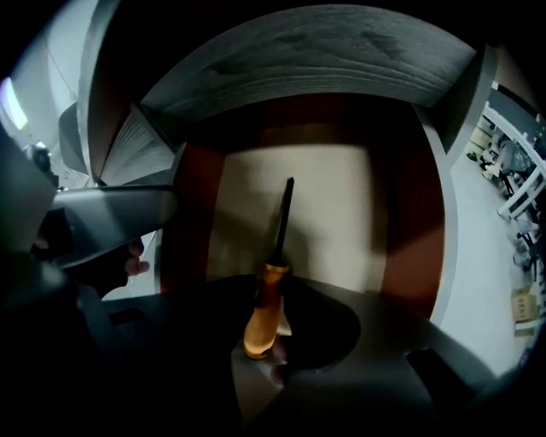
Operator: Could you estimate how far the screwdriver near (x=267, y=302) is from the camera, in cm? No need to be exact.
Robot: 10
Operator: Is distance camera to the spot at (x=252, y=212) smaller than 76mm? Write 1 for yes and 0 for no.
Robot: 0
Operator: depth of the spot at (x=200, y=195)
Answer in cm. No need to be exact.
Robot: 12
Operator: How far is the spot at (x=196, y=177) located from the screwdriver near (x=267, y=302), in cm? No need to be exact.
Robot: 13
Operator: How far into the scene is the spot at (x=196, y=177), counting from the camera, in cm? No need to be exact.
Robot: 11
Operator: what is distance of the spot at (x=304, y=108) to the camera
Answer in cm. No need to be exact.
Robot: 10
